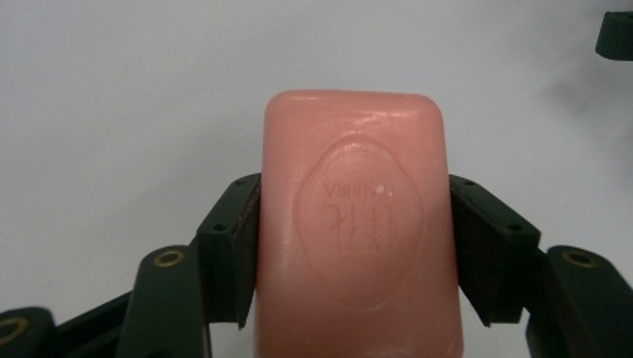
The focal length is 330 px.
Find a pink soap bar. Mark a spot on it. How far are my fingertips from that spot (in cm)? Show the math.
Where the fingertips would meet: at (344, 200), depth: about 11.4 cm
Pink soap bar: at (359, 300), depth: about 7.2 cm
Ahead = object depth - fingertip depth = 7.2 - 11.4 = -4.2 cm
Right of the fingertips: about 0.0 cm
Down from the fingertips: about 2.0 cm
Distance = sqrt(ahead^2 + right^2 + down^2) = sqrt((-4.2)^2 + 0.0^2 + 2.0^2) = 4.7 cm
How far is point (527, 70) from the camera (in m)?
0.203
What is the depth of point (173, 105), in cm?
17.7
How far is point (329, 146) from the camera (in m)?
0.080
